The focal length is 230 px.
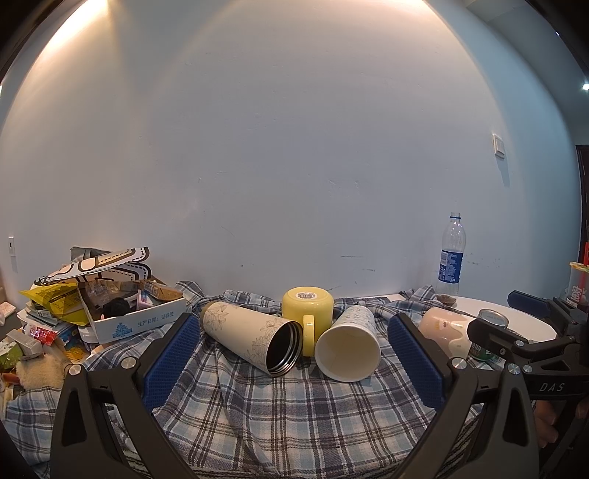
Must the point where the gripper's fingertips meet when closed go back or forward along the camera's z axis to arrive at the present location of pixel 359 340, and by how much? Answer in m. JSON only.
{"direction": "forward", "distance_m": 0.131}

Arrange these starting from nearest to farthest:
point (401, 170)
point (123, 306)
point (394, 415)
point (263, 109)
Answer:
point (394, 415) → point (123, 306) → point (263, 109) → point (401, 170)

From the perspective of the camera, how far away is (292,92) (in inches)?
18.20

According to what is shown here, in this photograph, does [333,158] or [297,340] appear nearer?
[297,340]

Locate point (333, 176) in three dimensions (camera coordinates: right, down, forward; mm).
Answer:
(95, -172, 514)

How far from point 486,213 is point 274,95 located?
80.2cm

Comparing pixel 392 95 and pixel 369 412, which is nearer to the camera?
pixel 369 412

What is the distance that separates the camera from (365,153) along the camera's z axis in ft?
1.68

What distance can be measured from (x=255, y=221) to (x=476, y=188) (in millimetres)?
737

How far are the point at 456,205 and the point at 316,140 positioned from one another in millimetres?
486

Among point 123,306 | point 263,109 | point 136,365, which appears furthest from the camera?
point 263,109

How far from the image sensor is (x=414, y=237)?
57.0 cm

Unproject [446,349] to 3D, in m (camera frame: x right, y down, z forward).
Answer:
(0.216, 0.142, 0.242)

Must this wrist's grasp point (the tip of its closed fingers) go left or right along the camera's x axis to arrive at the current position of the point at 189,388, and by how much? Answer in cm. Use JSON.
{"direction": "left", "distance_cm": 13.3}

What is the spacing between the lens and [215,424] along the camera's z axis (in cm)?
18.3

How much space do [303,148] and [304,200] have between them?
0.409ft

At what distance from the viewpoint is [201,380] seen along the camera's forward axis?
253mm

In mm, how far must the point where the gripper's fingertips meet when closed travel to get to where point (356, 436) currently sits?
182

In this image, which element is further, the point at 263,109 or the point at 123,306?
the point at 263,109

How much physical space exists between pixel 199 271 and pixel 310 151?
0.39 m

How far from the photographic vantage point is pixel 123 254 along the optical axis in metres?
0.32

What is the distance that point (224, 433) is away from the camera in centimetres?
17.2

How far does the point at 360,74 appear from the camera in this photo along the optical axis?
469mm

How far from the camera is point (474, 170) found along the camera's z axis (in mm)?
562

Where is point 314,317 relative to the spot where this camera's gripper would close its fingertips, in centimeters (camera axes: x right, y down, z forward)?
(3.1, 6.8, 19.4)

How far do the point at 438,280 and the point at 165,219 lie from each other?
69.5 centimetres

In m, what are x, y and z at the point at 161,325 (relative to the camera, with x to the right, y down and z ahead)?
(-0.226, 0.131, 0.322)
